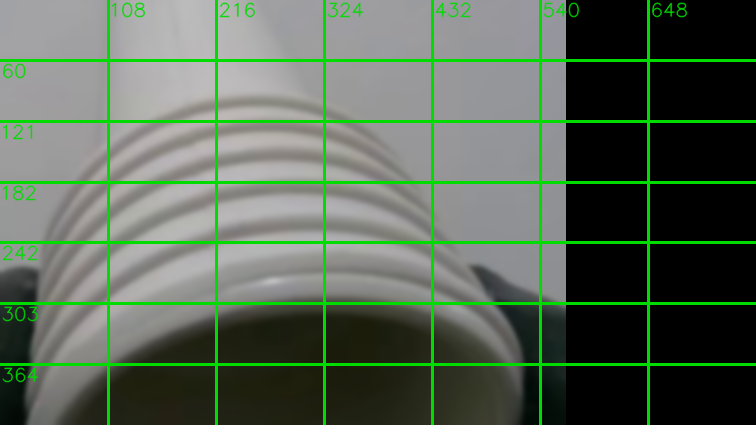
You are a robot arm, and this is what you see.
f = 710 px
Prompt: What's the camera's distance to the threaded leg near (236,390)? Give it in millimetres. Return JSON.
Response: {"value_mm": 87}

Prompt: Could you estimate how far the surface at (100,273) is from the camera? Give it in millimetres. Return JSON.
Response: {"value_mm": 61}

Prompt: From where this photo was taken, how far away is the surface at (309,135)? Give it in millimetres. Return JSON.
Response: {"value_mm": 72}

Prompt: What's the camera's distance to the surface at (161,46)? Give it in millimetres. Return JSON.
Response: {"value_mm": 98}

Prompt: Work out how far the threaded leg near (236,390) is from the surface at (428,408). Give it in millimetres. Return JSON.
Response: {"value_mm": 24}

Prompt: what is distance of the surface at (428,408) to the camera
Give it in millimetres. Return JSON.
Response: {"value_mm": 74}

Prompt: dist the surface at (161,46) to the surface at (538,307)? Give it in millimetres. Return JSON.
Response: {"value_mm": 58}

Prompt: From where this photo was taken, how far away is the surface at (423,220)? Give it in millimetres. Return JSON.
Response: {"value_mm": 71}

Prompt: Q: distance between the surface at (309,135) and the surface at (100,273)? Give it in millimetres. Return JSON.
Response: {"value_mm": 25}

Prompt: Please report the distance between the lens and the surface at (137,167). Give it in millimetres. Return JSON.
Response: {"value_mm": 69}

